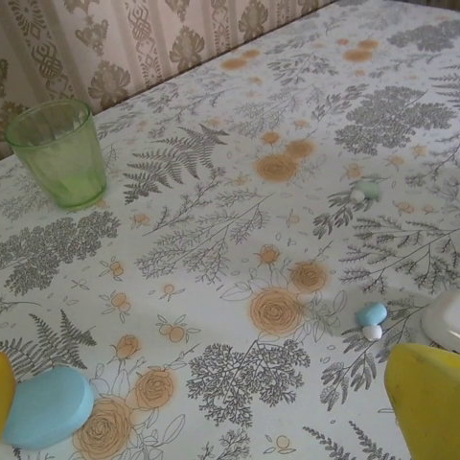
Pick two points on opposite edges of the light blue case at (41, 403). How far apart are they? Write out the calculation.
Real size ~ 4.3 cm
Opposite edges: (31, 379), (59, 441)
Size in pixels = sqrt((59 - 31)**2 + (441 - 379)**2) = 68 px
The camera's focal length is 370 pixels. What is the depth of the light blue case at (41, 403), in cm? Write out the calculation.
Distance from the camera = focal length * real size / size in pixels = 370 * 4.3 / 68 = 23.4 cm
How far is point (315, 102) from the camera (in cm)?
47.6
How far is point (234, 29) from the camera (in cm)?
62.0
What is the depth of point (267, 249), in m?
0.328
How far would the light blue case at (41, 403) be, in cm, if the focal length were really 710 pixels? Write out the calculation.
Distance from the camera = focal length * real size / size in pixels = 710 * 4.3 / 68 = 44.9 cm
